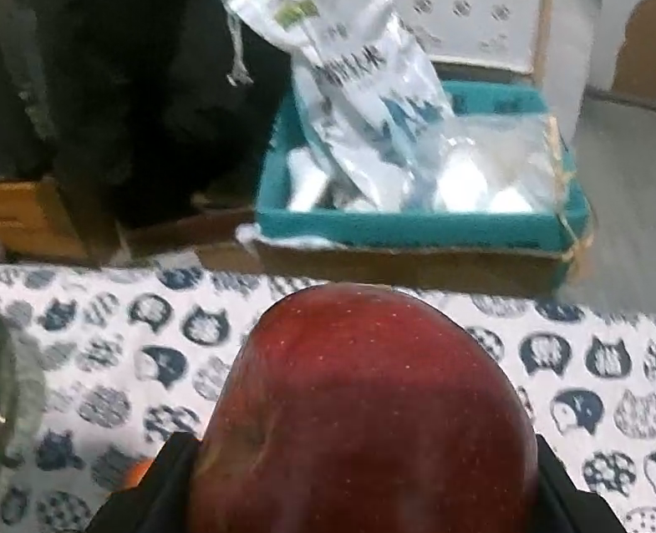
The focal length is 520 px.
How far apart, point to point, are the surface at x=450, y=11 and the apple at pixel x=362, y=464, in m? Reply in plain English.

As the crow flies, the surface at x=450, y=11 to the apple at pixel x=362, y=464 is 0.706 m.

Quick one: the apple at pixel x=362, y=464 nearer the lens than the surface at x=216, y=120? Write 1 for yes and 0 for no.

1

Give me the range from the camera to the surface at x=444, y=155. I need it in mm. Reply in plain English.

Relative to the camera, the surface at x=444, y=155 sits at a depth of 540 mm.

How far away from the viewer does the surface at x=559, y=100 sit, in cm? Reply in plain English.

From where the picture was taken, the surface at x=559, y=100 is about 103.3 cm away.

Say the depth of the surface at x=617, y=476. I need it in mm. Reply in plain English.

The surface at x=617, y=476 lies at roughly 293 mm from the camera.

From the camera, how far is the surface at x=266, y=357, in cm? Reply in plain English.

The range from the camera to the surface at x=266, y=357 is 9.1 cm.

